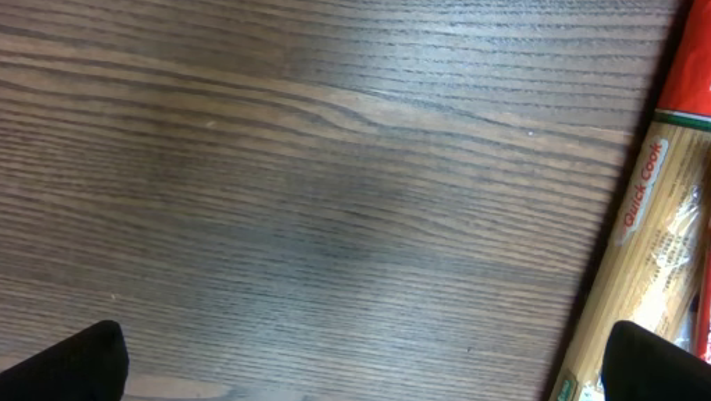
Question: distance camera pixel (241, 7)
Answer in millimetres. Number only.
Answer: 188

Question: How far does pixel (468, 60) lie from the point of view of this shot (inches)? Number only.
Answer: 7.7

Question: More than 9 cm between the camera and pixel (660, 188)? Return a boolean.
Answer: True

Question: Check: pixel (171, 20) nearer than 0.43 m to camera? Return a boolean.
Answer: True

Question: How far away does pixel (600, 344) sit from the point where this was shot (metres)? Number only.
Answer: 0.087

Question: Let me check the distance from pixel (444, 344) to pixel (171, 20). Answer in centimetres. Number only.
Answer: 20.3

